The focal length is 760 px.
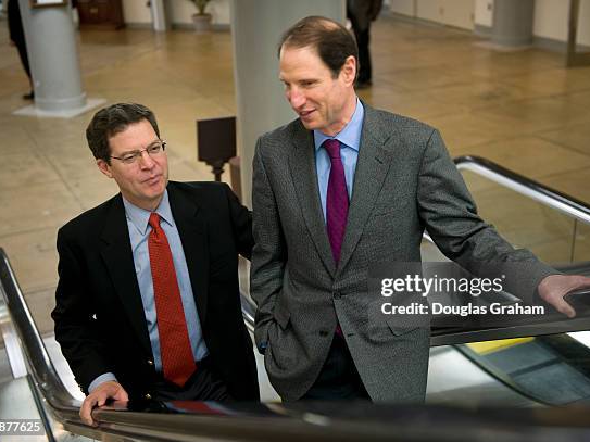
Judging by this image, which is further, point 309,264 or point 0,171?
point 0,171

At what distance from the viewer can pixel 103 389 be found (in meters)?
2.33

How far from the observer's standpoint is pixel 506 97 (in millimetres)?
10877

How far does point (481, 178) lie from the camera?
24.7 feet

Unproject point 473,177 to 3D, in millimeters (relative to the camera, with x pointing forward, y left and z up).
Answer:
(7540, -1770, 432)

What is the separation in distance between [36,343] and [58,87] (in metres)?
8.29

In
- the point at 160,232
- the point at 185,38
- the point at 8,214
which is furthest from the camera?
the point at 185,38

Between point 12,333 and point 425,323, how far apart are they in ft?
9.96

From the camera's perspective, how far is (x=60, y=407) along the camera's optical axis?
2736 millimetres

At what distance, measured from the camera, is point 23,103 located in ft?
38.1

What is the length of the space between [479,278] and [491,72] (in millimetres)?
11021

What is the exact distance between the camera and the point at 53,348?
5.05 m

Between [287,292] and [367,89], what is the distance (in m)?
9.75

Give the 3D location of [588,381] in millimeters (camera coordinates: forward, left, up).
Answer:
(3581, -1388, -761)

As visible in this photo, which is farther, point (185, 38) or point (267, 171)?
point (185, 38)

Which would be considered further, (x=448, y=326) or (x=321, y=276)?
(x=448, y=326)

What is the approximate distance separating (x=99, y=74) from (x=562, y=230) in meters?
9.83

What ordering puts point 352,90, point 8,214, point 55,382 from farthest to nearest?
point 8,214 > point 55,382 > point 352,90

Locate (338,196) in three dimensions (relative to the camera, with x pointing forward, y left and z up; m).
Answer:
(2.08, -0.12, 0.07)

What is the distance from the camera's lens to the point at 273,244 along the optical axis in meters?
2.24

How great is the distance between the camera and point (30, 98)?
11.8 meters

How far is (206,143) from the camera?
246 inches

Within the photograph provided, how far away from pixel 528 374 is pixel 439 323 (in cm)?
206
